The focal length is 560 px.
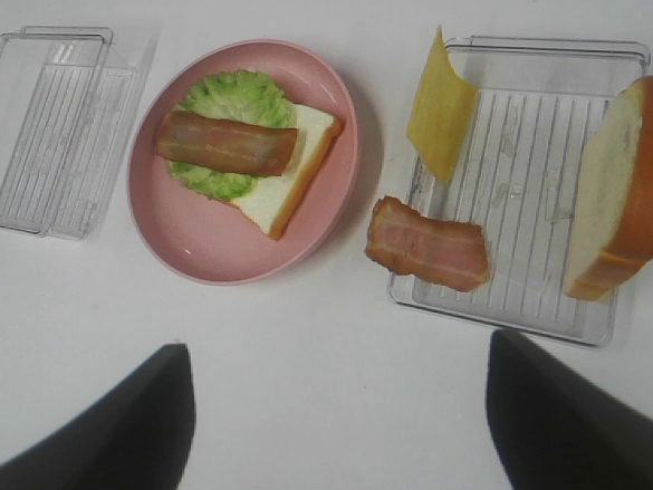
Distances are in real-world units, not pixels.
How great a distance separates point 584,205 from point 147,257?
0.34 metres

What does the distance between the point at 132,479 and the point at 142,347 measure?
40.1 cm

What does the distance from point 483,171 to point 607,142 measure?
0.350 feet

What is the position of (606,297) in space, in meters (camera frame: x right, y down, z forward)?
(0.181, 0.034, 0.362)

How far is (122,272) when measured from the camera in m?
0.49

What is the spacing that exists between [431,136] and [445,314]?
12.4 cm

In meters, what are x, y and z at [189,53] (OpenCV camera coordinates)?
(-0.128, -0.179, 0.521)

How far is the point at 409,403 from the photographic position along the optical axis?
1.278ft

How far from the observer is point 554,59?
37.1 centimetres

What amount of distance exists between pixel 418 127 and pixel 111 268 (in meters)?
0.30

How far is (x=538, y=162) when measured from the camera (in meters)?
0.40

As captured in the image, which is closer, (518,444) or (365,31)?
(518,444)

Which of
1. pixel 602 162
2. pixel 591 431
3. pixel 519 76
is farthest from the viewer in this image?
pixel 519 76

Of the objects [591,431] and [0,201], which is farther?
[0,201]

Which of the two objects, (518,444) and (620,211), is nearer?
(518,444)

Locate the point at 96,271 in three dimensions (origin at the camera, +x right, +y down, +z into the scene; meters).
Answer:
(-0.203, 0.024, 0.499)

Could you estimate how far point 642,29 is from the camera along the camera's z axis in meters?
0.39

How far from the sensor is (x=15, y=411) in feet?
1.63

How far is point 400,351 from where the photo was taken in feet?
1.31

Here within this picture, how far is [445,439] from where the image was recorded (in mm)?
377

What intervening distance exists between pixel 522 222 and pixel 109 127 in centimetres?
38.1

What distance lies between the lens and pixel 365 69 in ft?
1.50

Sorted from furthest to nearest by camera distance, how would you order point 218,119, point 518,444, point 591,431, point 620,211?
point 218,119, point 620,211, point 518,444, point 591,431
